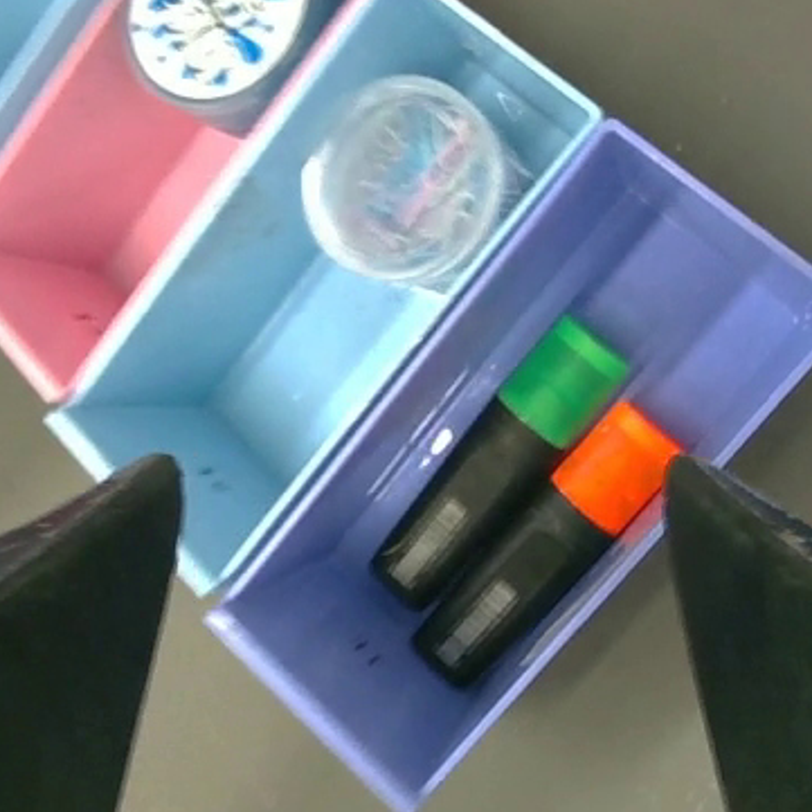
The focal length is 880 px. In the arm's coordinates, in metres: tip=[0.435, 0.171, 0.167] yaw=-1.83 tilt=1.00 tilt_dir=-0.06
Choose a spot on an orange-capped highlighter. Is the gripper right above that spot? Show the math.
Orange-capped highlighter: at (608, 482)
Going straight down, the gripper lands at: (555, 461)
Error right in the picture: about 0.016 m
Error up in the picture: about -0.006 m
Picture right, in the arm's axes = (cos(yaw), sin(yaw)) = (cos(-1.83), sin(-1.83)) = (-0.256, -0.967)
Picture up, in the arm's axes = (-sin(yaw), cos(yaw)) = (0.967, -0.256)
Move = error right * picture right + error up * picture up = 0.016 * (-0.256, -0.967) + (-0.006) * (0.967, -0.256) = (-0.010, -0.014) m
Target = tip + move = (0.435, 0.171) + (-0.010, -0.014) = (0.425, 0.157) m
Length of the move = sqrt((-0.010)^2 + (-0.014)^2) = 0.017 m
Lined up (within 0.02 m)? 0.017 < 0.02, so yes
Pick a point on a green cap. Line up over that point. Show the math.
Green cap: at (572, 372)
Going straight down, the gripper lands at: (555, 461)
Error right in the picture: about 0.006 m
Error up in the picture: about 0.027 m
Picture right, in the arm's axes = (cos(yaw), sin(yaw)) = (cos(-1.83), sin(-1.83)) = (-0.256, -0.967)
Picture up, in the arm's axes = (-sin(yaw), cos(yaw)) = (0.967, -0.256)
Move = error right * picture right + error up * picture up = 0.006 * (-0.256, -0.967) + 0.027 * (0.967, -0.256) = (0.025, -0.013) m
Target = tip + move = (0.435, 0.171) + (0.025, -0.013) = (0.460, 0.158) m
Length of the move = sqrt(0.025^2 + (-0.013)^2) = 0.028 m
Lined up before the move (within 0.02 m)? 0.028 >= 0.02, so no
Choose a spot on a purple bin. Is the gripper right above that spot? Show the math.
Purple bin: at (718, 313)
Going straight down, the gripper lands at: (555, 461)
Error right in the picture: about 0.049 m
Error up in the picture: about 0.045 m
Picture right, in the arm's axes = (cos(yaw), sin(yaw)) = (cos(-1.83), sin(-1.83)) = (-0.256, -0.967)
Picture up, in the arm's axes = (-sin(yaw), cos(yaw)) = (0.967, -0.256)
Move = error right * picture right + error up * picture up = 0.049 * (-0.256, -0.967) + 0.045 * (0.967, -0.256) = (0.031, -0.059) m
Target = tip + move = (0.435, 0.171) + (0.031, -0.059) = (0.466, 0.112) m
Length of the move = sqrt(0.031^2 + (-0.059)^2) = 0.067 m
Lined up (within 0.02 m)? 0.067 >= 0.02, so no
